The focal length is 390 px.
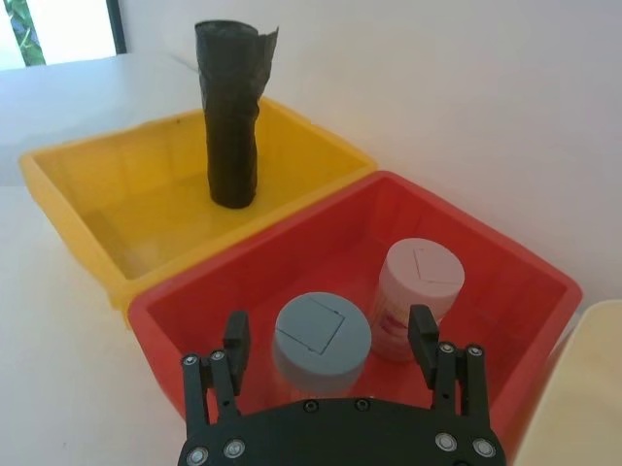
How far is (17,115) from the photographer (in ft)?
1.521

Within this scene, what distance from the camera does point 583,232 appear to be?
0.322 meters

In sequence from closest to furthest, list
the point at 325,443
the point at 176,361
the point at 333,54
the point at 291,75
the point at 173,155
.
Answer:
the point at 325,443
the point at 176,361
the point at 173,155
the point at 333,54
the point at 291,75

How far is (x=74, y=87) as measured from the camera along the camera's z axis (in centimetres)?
53.3

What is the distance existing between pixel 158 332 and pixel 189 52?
1.843 feet

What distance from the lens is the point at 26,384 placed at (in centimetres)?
23.9

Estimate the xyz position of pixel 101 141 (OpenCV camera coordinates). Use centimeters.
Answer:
(-17.9, -7.8, 32.5)

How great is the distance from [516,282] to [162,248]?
0.943 ft

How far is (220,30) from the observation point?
0.281 m

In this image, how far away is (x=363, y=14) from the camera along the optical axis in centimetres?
37.6

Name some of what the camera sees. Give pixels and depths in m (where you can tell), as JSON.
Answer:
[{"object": "blue-lidded jar", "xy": [321, 340], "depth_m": 0.191}, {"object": "pink jar", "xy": [418, 300]}]

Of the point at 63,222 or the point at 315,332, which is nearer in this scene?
the point at 315,332

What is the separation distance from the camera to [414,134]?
1.289 ft

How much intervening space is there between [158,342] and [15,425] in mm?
113

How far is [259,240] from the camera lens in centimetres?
26.0

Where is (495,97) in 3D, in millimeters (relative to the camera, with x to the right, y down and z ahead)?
(157, -115, 325)

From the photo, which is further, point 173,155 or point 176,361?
point 173,155

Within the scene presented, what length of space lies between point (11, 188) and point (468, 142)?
0.441 metres
